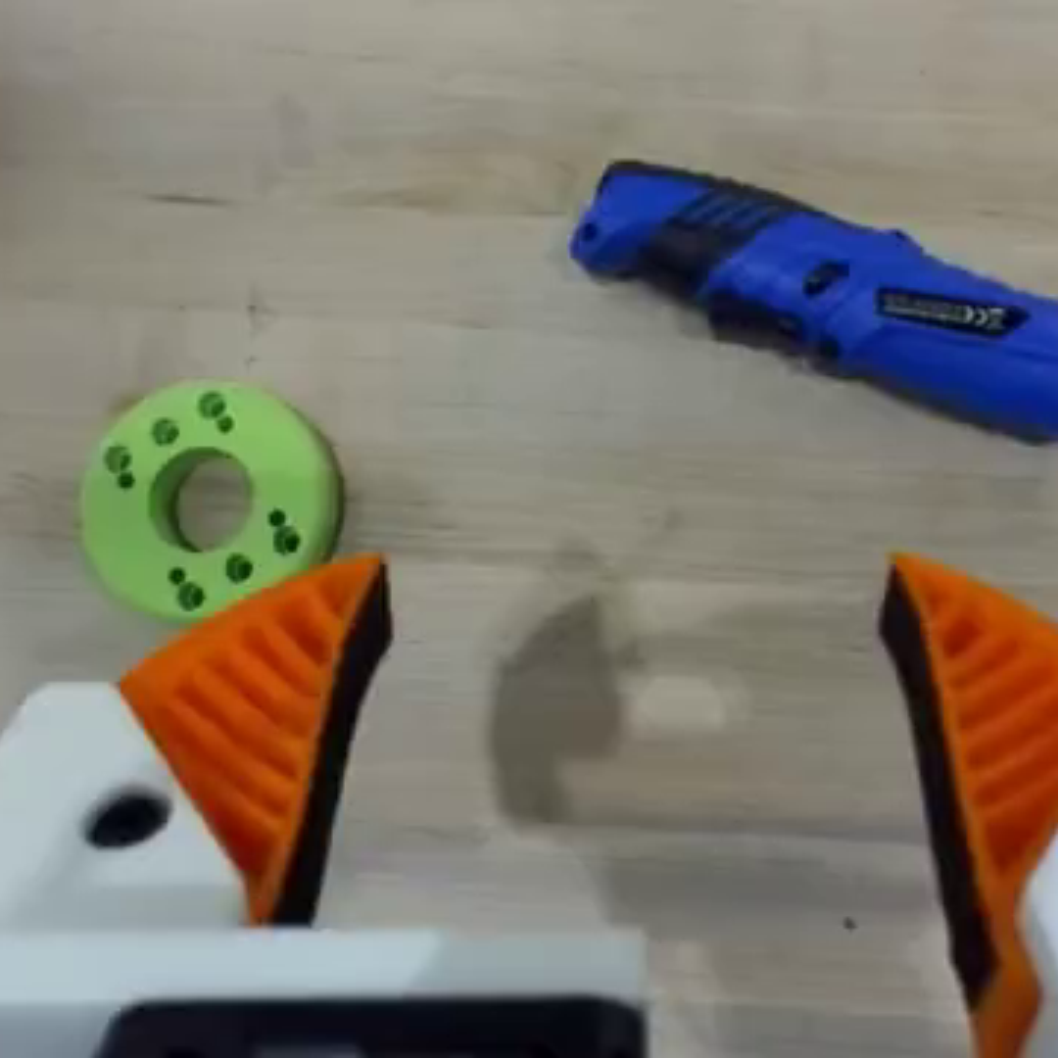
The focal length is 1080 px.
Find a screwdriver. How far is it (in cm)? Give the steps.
Pixel: (856, 286)
Edge pixels: (862, 377), (916, 241)
Size in the image = √((916 − 862)² + (377 − 241)²) = 146 px
Real size ≈ 5.1 cm
Depth = focal length × real size / size in the image = 1080 × 5.1 / 146 = 37.7 cm
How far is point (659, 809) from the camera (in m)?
0.385
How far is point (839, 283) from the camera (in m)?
0.367
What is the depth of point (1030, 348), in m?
0.363
